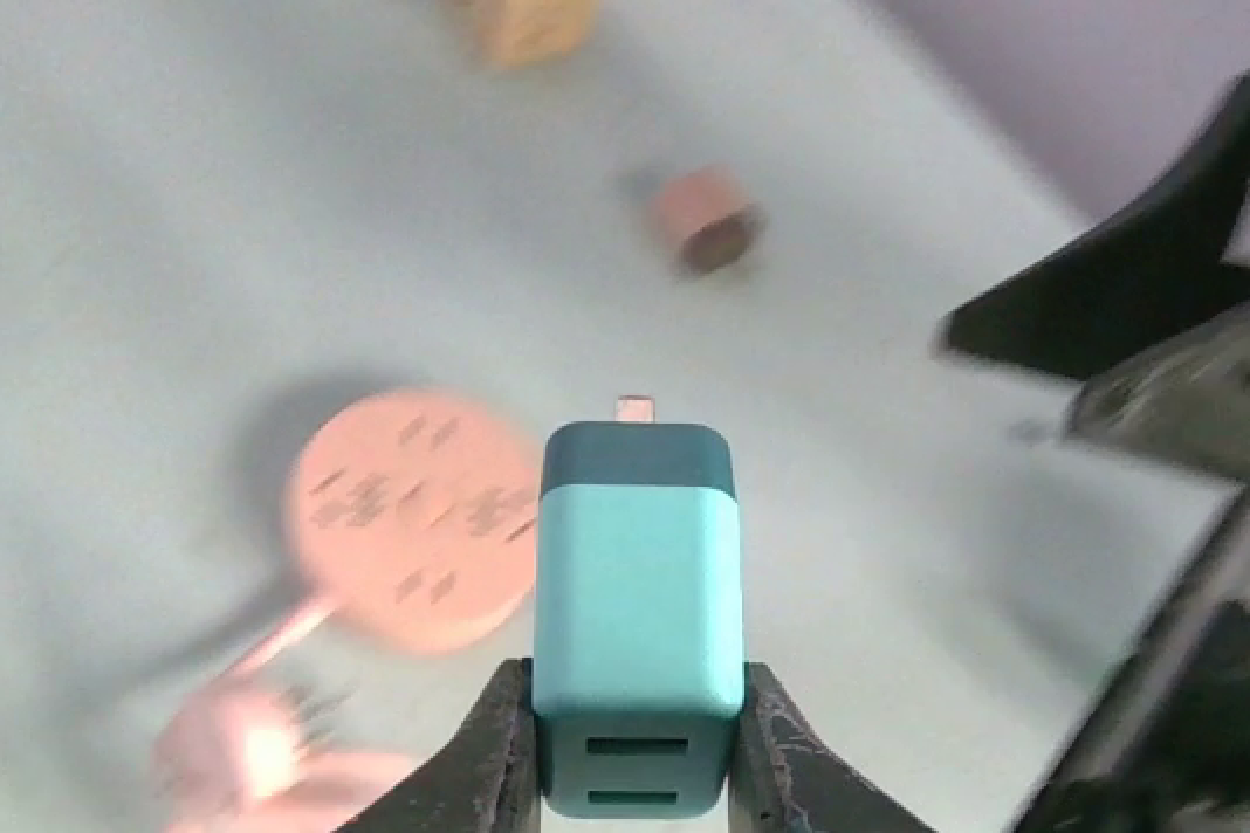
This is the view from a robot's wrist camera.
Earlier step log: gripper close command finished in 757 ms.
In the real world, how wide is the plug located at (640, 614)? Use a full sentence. Measured across, the plug located at (640, 614) comes to 2.5 cm.
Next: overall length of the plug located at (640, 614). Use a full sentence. The true length of the plug located at (640, 614), not its pixel size, is 5.4 cm.
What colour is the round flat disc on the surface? The disc is pink-orange.
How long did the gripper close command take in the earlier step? It took 757 ms.
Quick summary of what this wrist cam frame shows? A gripper holds a teal block-shaped item with two slots over a pale surface, with a round pink-orange disc, a few other small blurry items and dark equipment on the right.
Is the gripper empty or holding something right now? The gripper is closed around an object and holding it.
